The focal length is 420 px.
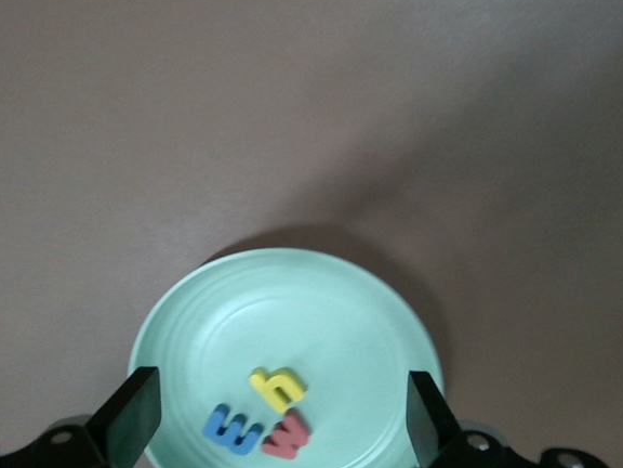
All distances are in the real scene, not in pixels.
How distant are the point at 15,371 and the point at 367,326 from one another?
0.26 m

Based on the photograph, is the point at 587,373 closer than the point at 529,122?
No

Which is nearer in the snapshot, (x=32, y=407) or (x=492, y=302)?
(x=492, y=302)

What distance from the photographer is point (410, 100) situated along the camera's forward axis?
256mm

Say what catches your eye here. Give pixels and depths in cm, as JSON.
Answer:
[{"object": "green plate", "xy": [319, 294], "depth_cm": 27.2}, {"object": "red letter", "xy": [287, 436], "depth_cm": 28.8}]

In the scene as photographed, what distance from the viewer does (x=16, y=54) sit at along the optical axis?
0.26 m

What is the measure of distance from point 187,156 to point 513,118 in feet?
0.67

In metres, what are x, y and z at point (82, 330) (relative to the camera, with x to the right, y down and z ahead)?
(-0.161, 0.068, 0.293)

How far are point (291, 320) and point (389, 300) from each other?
0.07m

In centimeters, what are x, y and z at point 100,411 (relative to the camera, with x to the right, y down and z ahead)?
(-6.0, 5.0, 11.7)

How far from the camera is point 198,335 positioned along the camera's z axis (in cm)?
28.3

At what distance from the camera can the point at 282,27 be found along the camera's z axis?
0.25m

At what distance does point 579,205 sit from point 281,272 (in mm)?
193

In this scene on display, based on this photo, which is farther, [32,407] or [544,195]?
[32,407]

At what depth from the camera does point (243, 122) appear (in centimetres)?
26.3

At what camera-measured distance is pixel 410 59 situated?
252mm

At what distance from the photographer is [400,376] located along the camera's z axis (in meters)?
0.28

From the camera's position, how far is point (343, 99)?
25.8 cm
